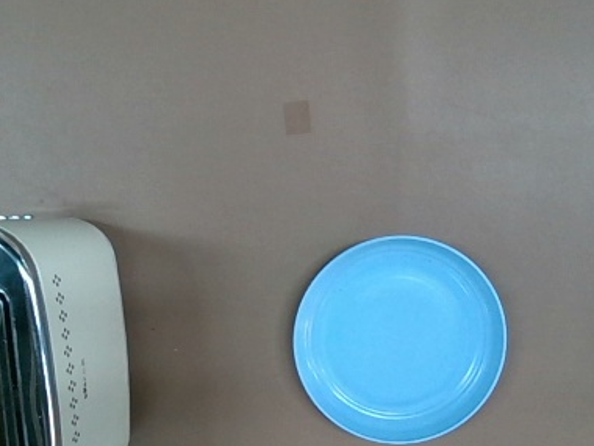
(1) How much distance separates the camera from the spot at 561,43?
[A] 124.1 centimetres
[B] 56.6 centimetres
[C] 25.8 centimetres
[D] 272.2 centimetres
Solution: B
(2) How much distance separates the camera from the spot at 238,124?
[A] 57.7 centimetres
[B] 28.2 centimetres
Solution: A
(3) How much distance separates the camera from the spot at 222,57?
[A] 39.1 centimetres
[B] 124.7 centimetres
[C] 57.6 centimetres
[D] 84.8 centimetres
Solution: C
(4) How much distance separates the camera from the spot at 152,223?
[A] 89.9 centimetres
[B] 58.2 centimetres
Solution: B
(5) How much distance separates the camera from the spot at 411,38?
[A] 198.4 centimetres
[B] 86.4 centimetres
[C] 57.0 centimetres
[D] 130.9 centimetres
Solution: C
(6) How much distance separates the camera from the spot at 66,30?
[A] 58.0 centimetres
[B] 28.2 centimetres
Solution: A
